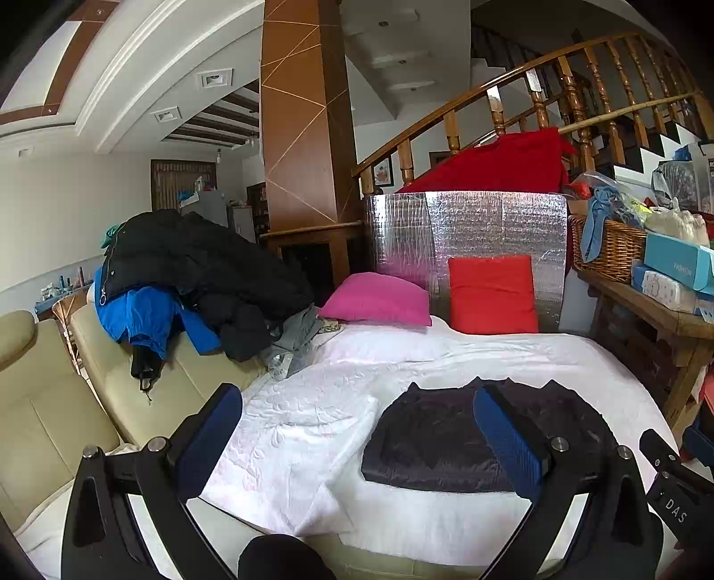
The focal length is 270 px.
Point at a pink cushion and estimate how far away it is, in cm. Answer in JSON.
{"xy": [373, 296], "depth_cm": 97.9}
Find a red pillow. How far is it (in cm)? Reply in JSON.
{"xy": [491, 291], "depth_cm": 110.6}
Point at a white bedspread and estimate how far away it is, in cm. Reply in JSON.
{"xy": [286, 474], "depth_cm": 47.7}
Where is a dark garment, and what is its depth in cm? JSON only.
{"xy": [427, 444], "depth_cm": 45.1}
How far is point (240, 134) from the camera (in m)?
3.733
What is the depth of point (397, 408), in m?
0.571
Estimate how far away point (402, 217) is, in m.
1.273
